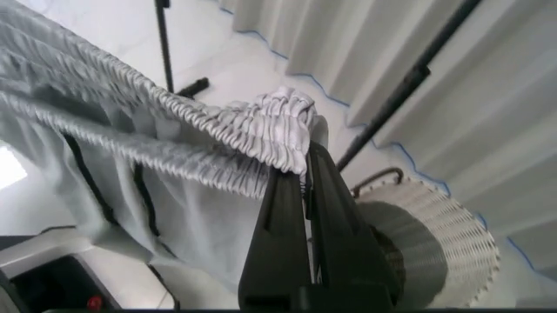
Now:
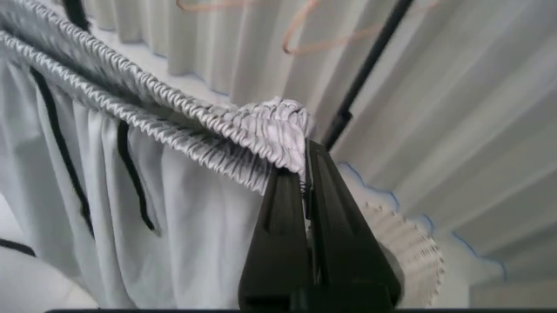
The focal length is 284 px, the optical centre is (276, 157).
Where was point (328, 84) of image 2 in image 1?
[398, 54]
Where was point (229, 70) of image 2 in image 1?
[293, 31]
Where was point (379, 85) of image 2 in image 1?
[458, 60]
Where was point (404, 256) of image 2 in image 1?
[451, 246]
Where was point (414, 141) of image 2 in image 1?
[486, 129]
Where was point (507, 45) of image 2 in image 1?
out of view
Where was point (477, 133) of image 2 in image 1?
out of view
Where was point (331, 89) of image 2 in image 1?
[400, 59]
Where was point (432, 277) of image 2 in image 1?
[482, 273]
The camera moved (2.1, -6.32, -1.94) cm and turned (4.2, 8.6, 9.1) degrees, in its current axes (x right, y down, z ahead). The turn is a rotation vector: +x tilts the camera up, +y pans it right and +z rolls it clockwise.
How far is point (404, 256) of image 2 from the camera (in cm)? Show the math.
Same point in image 1: (451, 246)
Lens distortion: small
With the camera's turn undone = (451, 246) rotated by (-4.2, -8.6, -9.1) degrees = (412, 237)
Parallax in y = 237 - 256 = -19 px
Pixels from centre = 237 - 157 = 80 px
Depth = (focal length * move down - pixels from centre * move ahead) / parallax = (284 * (-6.32) - 80 * (-1.94)) / (-19) = (-1794.88 - (-155.2)) / (-19) = -1639.68 / (-19) = 86.3 cm
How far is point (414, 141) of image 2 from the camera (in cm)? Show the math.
Same point in image 1: (486, 129)
Lens distortion: small
With the camera's turn undone = (486, 129) rotated by (-4.2, -8.6, -9.1) degrees = (420, 125)
Parallax in y = 125 - 141 = -16 px
Pixels from centre = 125 - 157 = -32 px
Depth = (focal length * move down - pixels from centre * move ahead) / parallax = (284 * (-6.32) - (-32) * (-1.94)) / (-16) = (-1794.88 - 62.08) / (-16) = -1856.96 / (-16) = 116.1 cm
